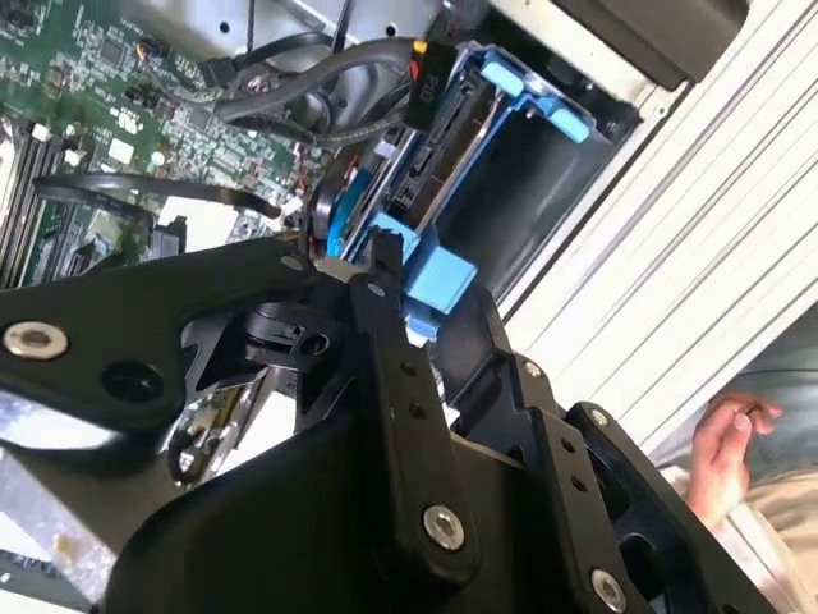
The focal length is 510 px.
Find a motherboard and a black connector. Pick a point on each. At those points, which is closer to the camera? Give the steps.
Motherboard: at (81, 109), depth: about 31.3 cm
Black connector: at (220, 73), depth: about 28.2 cm
Comparison: 28.2 < 31.3
Answer: black connector
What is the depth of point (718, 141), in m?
0.346
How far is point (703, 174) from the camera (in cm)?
35.7
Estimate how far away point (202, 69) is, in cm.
28.0
